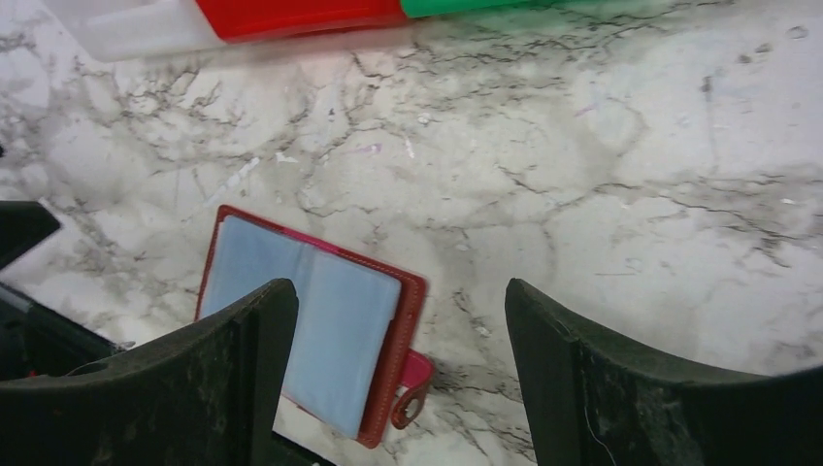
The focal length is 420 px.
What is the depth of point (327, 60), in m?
0.26
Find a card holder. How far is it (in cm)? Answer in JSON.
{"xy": [352, 361], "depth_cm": 23.7}
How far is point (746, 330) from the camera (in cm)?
17.7
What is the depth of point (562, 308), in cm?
11.2
